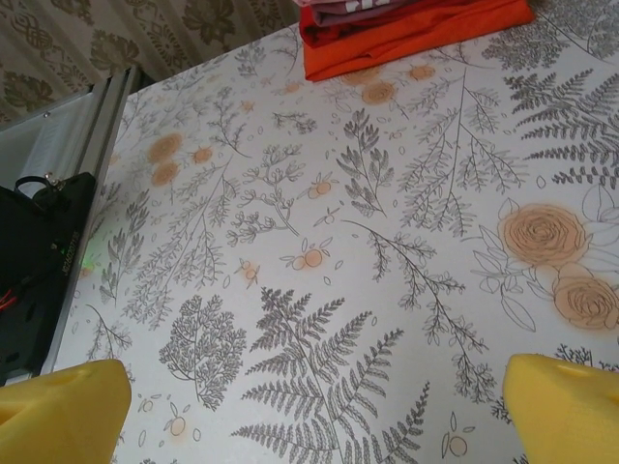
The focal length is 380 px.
> Estimate the distance between the camera and the metal rail near (97, 126).
44.5cm
> Tell me how far into the scene the surface at (356, 338) sits, measured from the camera.
20.1cm
> how far between the metal rail near (97, 126) and the surface at (232, 95)
18.4cm
> Roughly how far is the surface at (73, 110) from the table near (314, 425) in the actual scene?
50.8cm
